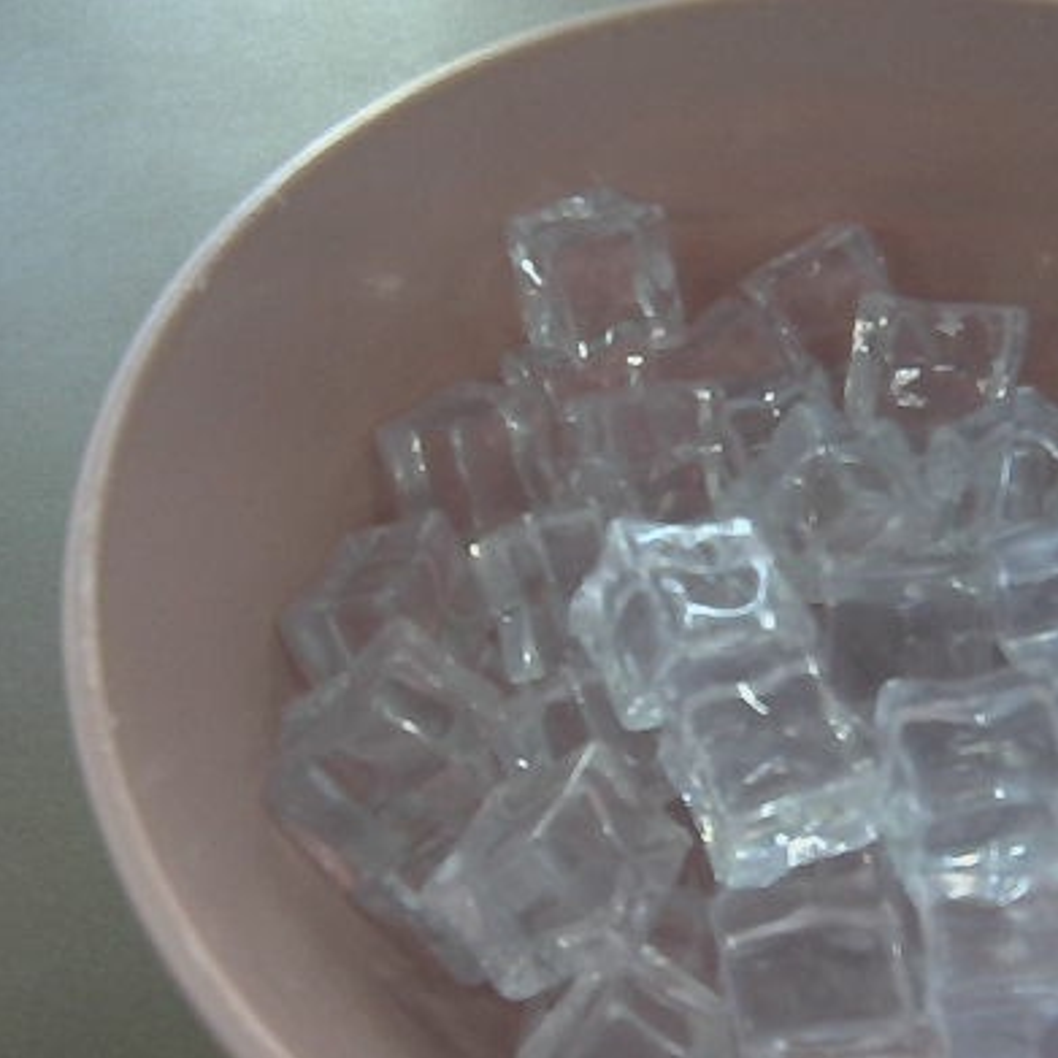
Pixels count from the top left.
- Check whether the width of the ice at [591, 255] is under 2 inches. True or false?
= true
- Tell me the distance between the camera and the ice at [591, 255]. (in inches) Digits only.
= 8.7
